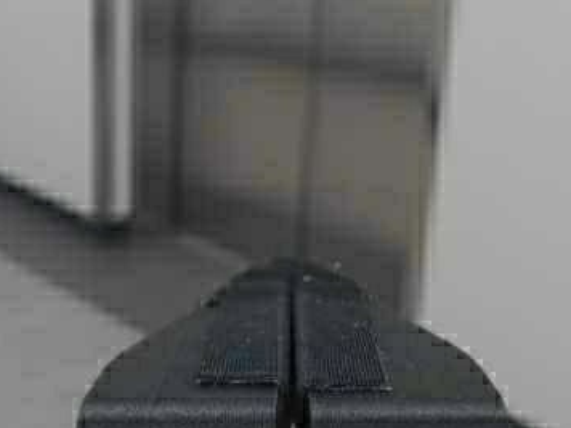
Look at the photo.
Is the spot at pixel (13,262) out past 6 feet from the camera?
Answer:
yes
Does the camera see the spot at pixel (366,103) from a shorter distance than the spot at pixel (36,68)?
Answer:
yes
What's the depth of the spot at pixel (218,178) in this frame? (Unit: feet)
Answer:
9.5 feet
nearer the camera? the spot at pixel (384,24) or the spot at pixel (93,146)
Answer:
the spot at pixel (384,24)
